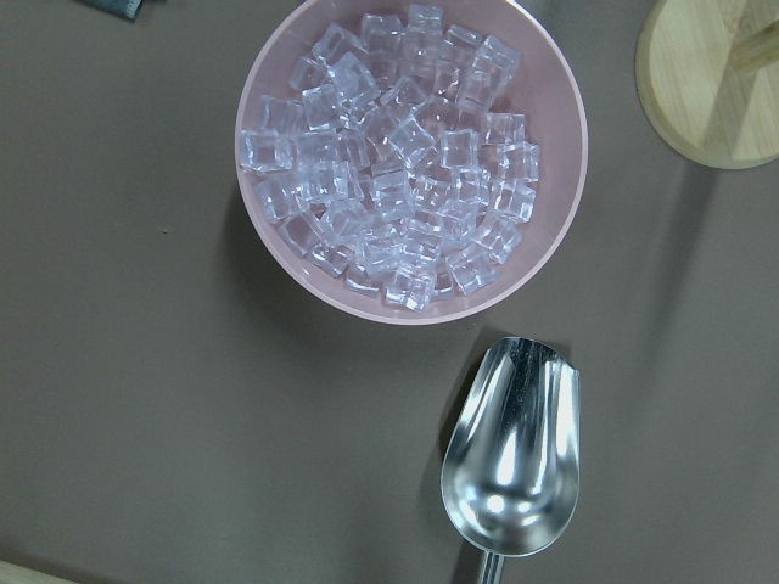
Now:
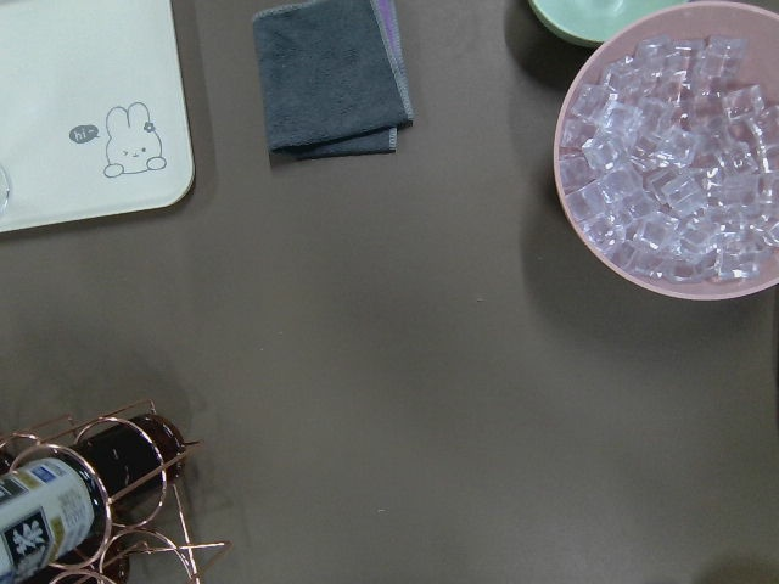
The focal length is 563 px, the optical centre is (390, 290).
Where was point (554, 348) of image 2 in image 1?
[227, 316]
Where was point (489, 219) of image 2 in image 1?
[212, 145]
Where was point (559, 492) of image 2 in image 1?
[171, 472]
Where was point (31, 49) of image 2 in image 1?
out of view
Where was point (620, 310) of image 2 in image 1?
[312, 303]
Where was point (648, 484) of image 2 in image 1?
[268, 496]
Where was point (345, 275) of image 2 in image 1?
[20, 139]
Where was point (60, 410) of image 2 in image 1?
out of view
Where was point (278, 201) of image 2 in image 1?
out of view
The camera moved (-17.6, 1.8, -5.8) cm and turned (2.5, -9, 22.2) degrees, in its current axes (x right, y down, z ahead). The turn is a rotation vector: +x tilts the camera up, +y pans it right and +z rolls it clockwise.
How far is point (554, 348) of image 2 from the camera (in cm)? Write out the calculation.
In image 1: (227, 316)
Lens distortion: small
With the camera's turn undone = (227, 316) rotated by (-2.5, 9, -22.2) degrees = (342, 381)
Parallax in x = 342 - 554 = -212 px
Pixels from centre = 342 - 390 = -48 px
Depth = (focal length * move right - pixels from centre * move ahead) / parallax = (563 * (-17.6) - (-48) * (-5.8)) / (-212) = (-9908.8 - 278.4) / (-212) = -10187.2 / (-212) = 48.1 cm
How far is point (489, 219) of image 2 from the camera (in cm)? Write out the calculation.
In image 1: (212, 145)
Lens distortion: small
With the camera's turn undone = (212, 145) rotated by (-2.5, 9, -22.2) degrees = (270, 233)
Parallax in x = 270 - 489 = -219 px
Pixels from centre = 270 - 390 = -120 px
Depth = (focal length * move right - pixels from centre * move ahead) / parallax = (563 * (-17.6) - (-120) * (-5.8)) / (-219) = (-9908.8 - 696) / (-219) = -10604.8 / (-219) = 48.4 cm
